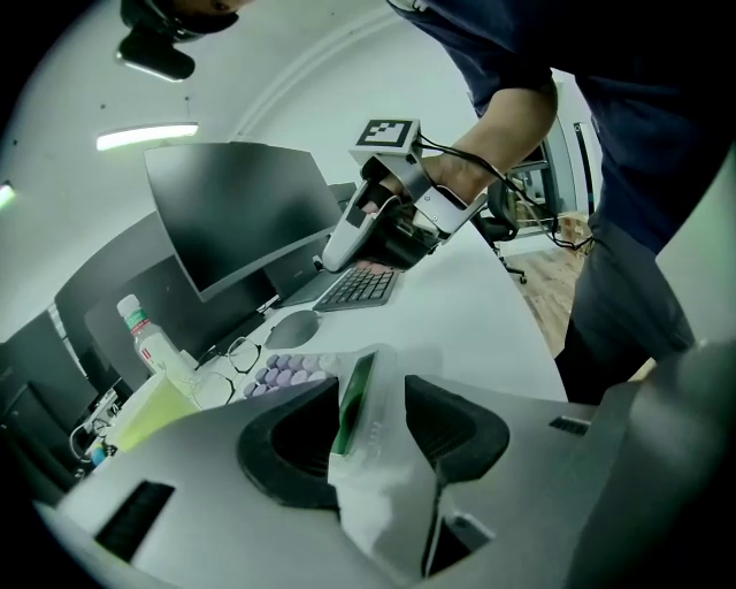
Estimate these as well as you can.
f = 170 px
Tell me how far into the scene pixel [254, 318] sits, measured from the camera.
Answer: 37 cm
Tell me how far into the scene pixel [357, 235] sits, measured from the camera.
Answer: 17 cm
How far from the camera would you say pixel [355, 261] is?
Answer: 21 cm
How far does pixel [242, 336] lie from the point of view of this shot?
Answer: 34 cm
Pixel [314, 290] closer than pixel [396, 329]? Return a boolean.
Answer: False
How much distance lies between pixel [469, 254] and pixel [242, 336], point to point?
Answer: 49 cm
